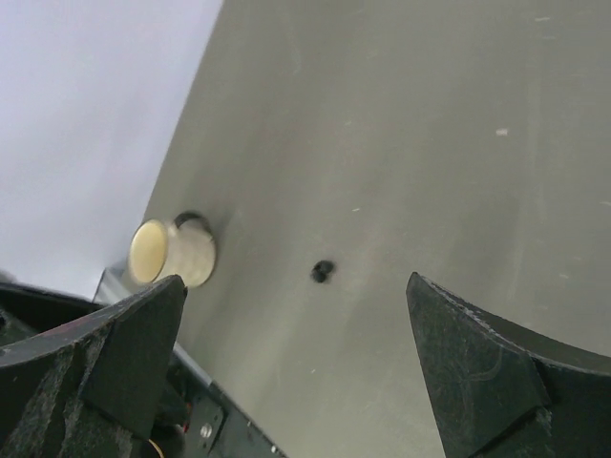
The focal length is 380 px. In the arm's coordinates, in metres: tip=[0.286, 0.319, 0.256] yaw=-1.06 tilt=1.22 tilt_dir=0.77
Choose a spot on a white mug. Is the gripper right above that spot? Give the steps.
White mug: pixel (179, 247)
Where the gripper would land: (452, 311)
Error right in the picture ≈ -0.315 m
Error up in the picture ≈ 0.088 m
Picture right, in the arm's axes = (cos(yaw), sin(yaw)) = (cos(-1.06), sin(-1.06)) = (0.489, -0.872)
Picture up, in the arm's axes = (-sin(yaw), cos(yaw)) = (0.872, 0.489)
Move = error right × picture right + error up × picture up = -0.315 × (0.489, -0.872) + 0.088 × (0.872, 0.489) = (-0.077, 0.318) m
Target = tip + move = (0.286, 0.319) + (-0.077, 0.318) = (0.209, 0.637) m
Distance to move = √((-0.077)² + 0.318²) = 0.327 m
Lined up (within 0.02 m)? 0.327 ≥ 0.02, so no
